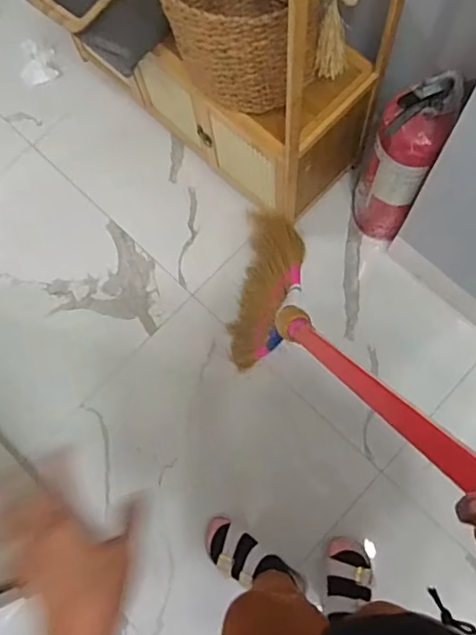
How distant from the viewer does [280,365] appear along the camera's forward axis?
1354 mm

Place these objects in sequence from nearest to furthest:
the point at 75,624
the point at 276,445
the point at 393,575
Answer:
1. the point at 75,624
2. the point at 393,575
3. the point at 276,445

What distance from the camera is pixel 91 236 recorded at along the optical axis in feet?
4.563

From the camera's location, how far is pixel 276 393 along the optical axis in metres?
1.353

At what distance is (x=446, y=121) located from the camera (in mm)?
926

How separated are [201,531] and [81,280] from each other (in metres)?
0.652

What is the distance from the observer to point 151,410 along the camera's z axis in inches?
49.50

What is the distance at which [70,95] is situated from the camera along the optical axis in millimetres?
1487

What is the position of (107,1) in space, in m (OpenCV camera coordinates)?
(-0.253, -0.616, 1.102)

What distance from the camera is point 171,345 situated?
130.5 centimetres

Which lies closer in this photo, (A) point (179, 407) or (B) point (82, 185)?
(A) point (179, 407)

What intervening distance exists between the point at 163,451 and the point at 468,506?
965 mm

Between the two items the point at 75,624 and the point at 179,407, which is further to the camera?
the point at 179,407

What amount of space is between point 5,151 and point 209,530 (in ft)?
3.567

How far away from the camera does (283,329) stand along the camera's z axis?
0.765 meters

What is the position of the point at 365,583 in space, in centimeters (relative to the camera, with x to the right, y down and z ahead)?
(25.9, 54.0, 109.9)

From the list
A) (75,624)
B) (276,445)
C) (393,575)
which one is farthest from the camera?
(276,445)

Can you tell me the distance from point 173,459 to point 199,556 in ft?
0.710

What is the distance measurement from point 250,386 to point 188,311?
0.235 m

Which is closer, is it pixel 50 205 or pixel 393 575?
pixel 393 575

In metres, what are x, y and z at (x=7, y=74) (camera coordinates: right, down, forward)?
(-0.614, -0.648, 1.514)

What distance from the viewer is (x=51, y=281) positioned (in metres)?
1.367

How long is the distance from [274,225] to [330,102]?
32.2 centimetres
